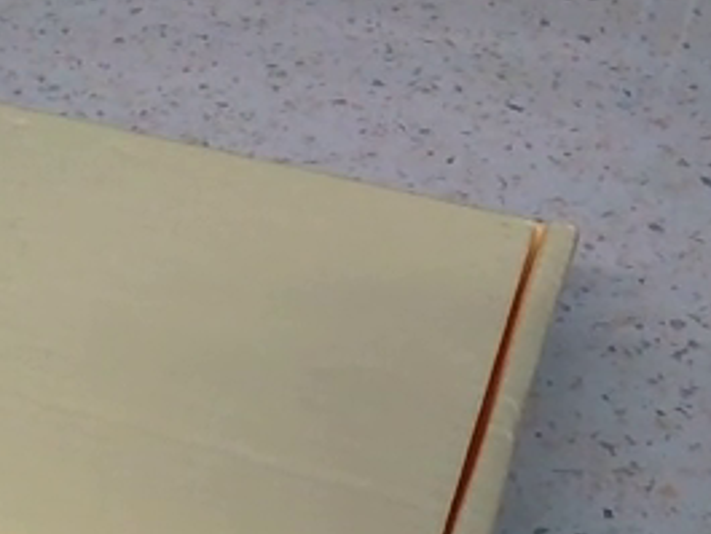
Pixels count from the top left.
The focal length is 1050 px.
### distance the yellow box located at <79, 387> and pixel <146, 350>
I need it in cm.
1.3 centimetres

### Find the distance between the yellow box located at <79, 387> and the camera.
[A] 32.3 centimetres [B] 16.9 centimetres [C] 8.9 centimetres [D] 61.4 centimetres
[B]

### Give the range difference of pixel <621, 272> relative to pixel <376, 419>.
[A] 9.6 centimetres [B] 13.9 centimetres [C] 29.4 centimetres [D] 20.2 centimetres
[A]

